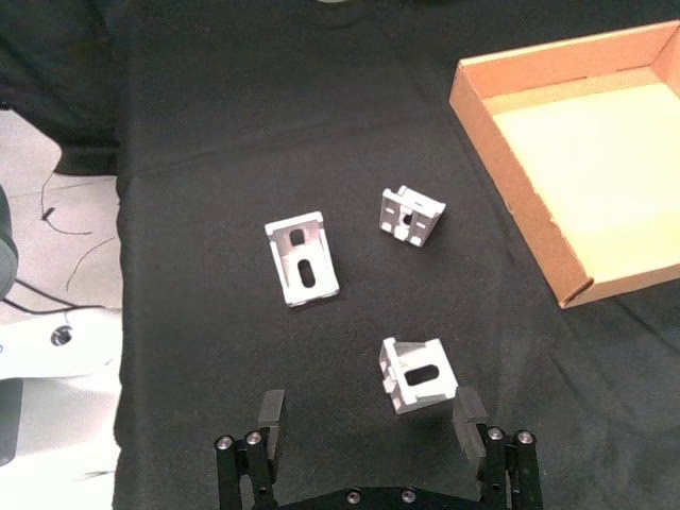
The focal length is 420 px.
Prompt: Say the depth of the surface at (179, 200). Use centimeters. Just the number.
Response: 31.4

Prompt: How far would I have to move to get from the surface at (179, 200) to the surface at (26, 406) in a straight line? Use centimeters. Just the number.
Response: 40.2

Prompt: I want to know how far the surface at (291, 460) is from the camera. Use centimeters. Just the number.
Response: 23.4

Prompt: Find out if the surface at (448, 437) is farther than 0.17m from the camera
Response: yes

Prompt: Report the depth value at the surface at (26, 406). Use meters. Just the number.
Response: 0.512

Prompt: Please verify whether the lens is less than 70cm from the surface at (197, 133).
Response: yes

